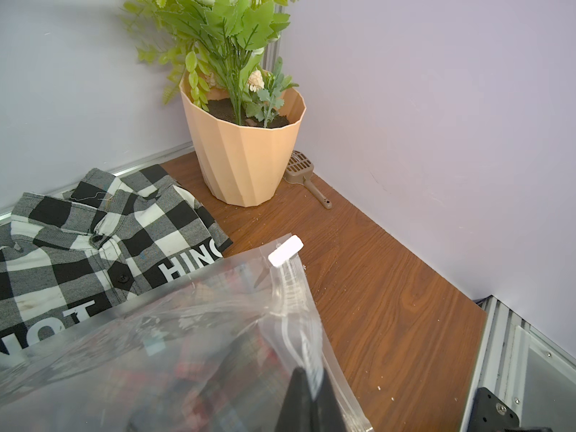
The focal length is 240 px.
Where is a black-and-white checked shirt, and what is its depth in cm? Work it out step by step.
Pixel: (84, 253)
Endpoints: (44, 195), (100, 312)
Apparent size = √((100 - 44)² + (312 - 195)²) = 130 px
True size ≈ 18.1 cm
Distance = focal length × true size / apparent size = 240 × 18.1 / 130 = 33.4 cm
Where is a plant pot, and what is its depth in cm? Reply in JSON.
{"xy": [245, 157], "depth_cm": 37.9}
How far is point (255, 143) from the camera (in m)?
0.360
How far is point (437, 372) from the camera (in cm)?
40.5
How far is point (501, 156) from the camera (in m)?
0.391
